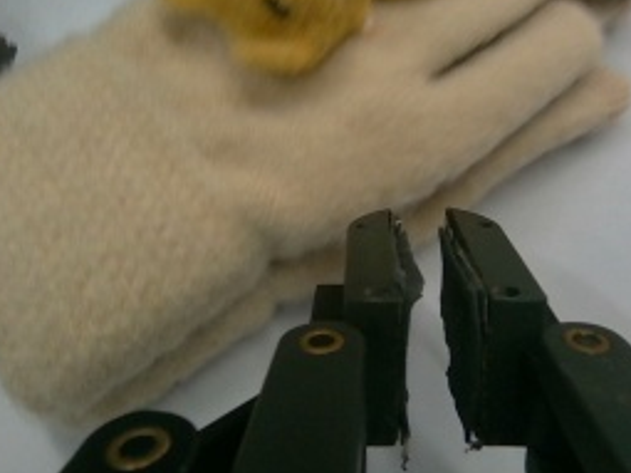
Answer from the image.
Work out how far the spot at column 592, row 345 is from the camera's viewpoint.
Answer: 6.5 cm
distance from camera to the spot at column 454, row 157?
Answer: 12.6 cm
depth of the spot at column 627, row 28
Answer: 16.6 cm
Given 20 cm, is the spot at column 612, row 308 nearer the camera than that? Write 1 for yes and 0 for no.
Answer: 1
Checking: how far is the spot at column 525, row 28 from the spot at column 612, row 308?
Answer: 7.6 cm
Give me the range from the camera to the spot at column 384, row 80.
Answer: 12.9 cm
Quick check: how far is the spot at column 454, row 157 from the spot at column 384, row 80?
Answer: 2.5 cm
